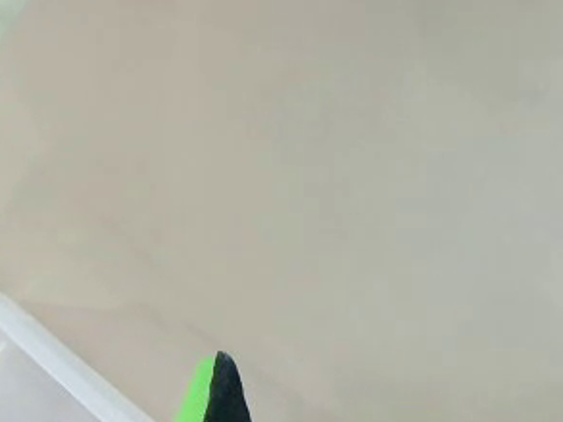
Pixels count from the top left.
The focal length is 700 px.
From this vantage point, how far off is the spot at <204, 77>? -> approximately 48.2 cm
From this vantage point, how far off is the spot at <60, 215>? -> approximately 48.5 cm
From this vantage point, how far off is the spot at <218, 183>? -> approximately 46.5 cm
From this vantage point, how far off is the spot at <75, 116>? -> approximately 49.8 cm
From this vantage point, how far off is the spot at <129, 367>? -> approximately 45.3 cm
From this vantage point, how far off is the spot at <554, 409>? -> approximately 39.2 cm
